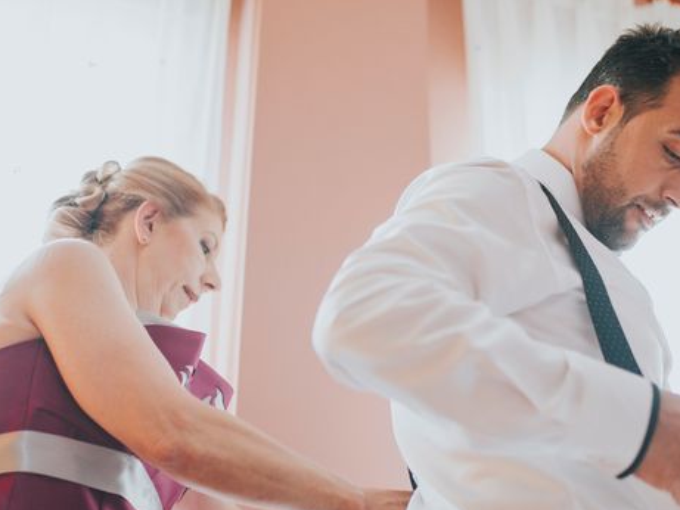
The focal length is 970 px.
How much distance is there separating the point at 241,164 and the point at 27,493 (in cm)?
111

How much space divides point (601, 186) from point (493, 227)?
0.32 m

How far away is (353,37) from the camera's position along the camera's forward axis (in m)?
2.27

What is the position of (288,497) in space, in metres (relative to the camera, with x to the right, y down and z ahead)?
(-0.06, 0.30, 1.18)

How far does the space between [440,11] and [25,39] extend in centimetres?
113

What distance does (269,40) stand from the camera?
2.18 m

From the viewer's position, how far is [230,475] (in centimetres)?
113

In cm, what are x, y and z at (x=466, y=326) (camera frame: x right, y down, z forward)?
(11, 6, 85)

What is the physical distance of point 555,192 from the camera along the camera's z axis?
1268mm

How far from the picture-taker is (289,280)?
1.89 m

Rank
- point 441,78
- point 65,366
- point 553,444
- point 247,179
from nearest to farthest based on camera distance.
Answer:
point 553,444, point 65,366, point 247,179, point 441,78

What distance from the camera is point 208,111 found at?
6.93ft

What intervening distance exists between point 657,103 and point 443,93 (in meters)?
1.19

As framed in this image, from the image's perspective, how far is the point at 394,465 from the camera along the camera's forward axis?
5.90ft

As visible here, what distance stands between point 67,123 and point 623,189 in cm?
121

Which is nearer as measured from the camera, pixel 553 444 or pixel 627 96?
pixel 553 444

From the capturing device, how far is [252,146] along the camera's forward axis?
79.9 inches

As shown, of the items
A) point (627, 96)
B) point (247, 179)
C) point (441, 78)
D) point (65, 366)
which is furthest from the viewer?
point (441, 78)

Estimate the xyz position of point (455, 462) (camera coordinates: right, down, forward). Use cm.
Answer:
(12, 21, 98)

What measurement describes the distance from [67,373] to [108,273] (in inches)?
6.0

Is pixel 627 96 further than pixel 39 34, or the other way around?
pixel 39 34

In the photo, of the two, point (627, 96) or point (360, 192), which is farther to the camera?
point (360, 192)

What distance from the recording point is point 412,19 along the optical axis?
237 cm
